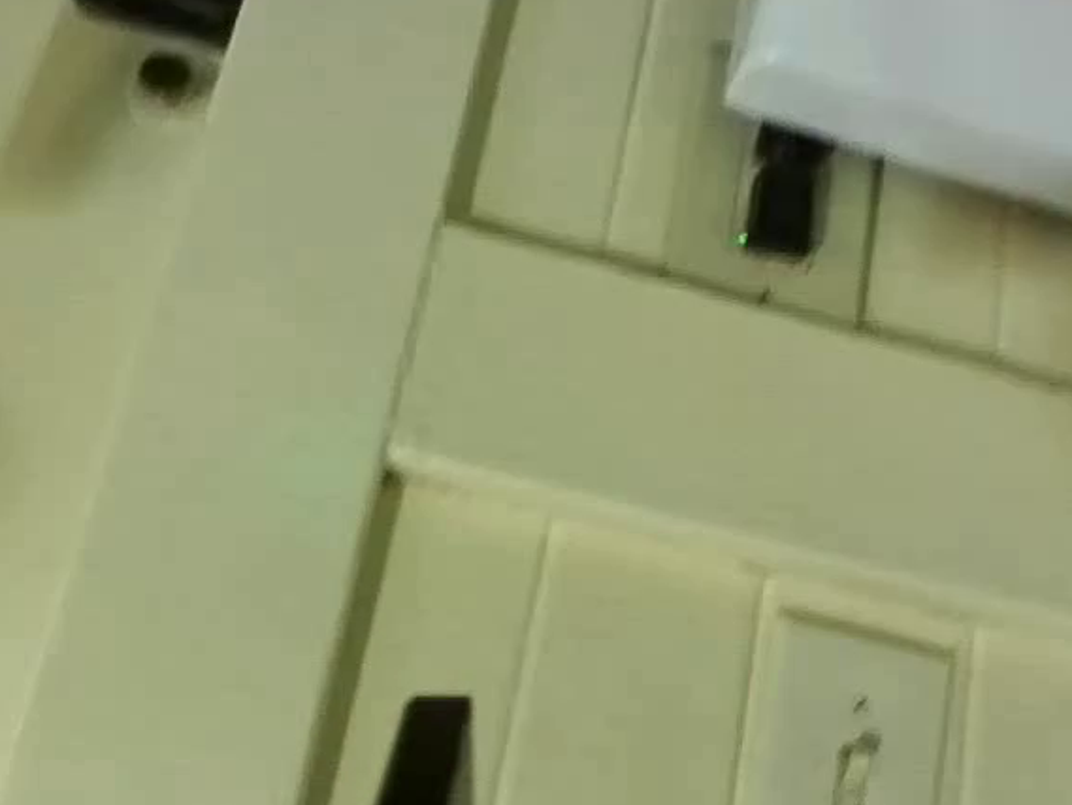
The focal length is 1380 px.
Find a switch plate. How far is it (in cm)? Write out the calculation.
Location: (846, 738)
Endpoints: (741, 764), (944, 793)
Span in the image = √((944 − 741)² + (793 − 764)²) = 205 px
Physical span ≈ 7.5 cm
Distance = focal length × physical span ÷ span in the image = 1380 × 7.5 ÷ 205 = 50.5 cm
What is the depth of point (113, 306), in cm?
65.8
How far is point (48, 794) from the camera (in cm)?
43.9
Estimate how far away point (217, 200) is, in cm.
55.2
